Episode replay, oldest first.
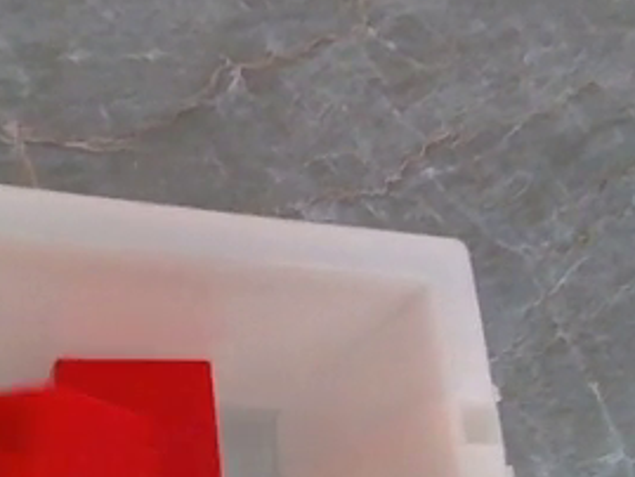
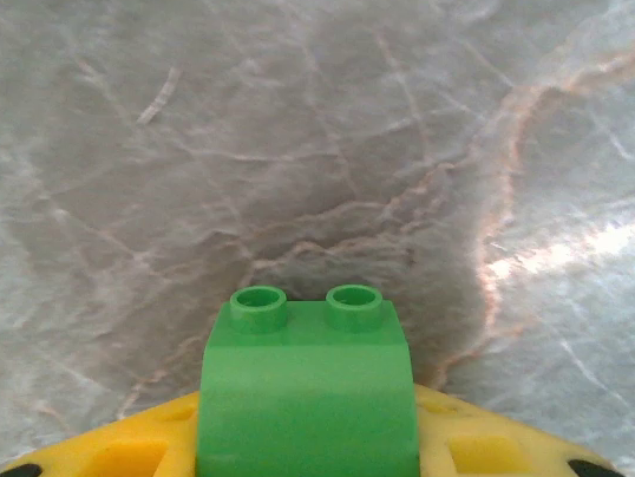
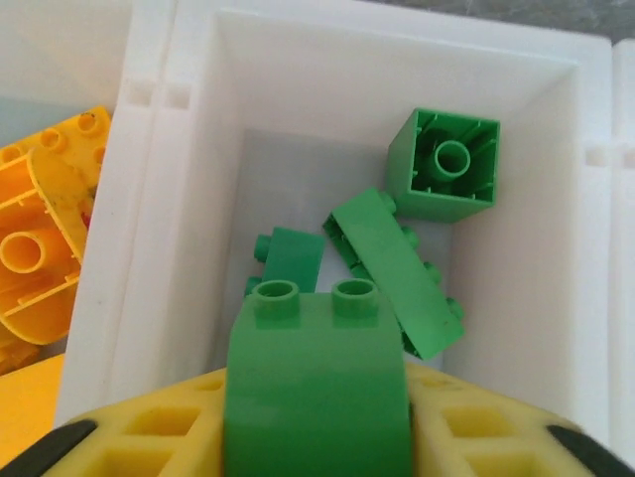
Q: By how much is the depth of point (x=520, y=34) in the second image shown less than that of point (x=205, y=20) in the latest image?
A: 1.1 in.
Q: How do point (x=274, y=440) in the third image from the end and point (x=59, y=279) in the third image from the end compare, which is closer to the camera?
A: Point (x=59, y=279) in the third image from the end.
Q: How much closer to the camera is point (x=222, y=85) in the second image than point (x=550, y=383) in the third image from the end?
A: 7.3 in.
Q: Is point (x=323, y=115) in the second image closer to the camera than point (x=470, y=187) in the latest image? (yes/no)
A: Yes.
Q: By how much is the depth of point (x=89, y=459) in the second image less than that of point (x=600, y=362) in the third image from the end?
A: 8.2 in.
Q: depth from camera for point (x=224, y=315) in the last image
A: 6.4 in.
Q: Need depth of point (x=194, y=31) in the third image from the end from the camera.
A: 10.7 in.
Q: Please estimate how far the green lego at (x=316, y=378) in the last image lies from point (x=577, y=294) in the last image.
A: 3.3 in.
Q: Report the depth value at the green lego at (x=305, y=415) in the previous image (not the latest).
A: 2.6 in.
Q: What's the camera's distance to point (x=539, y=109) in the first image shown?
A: 12.4 in.
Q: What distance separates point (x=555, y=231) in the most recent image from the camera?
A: 4.5 in.
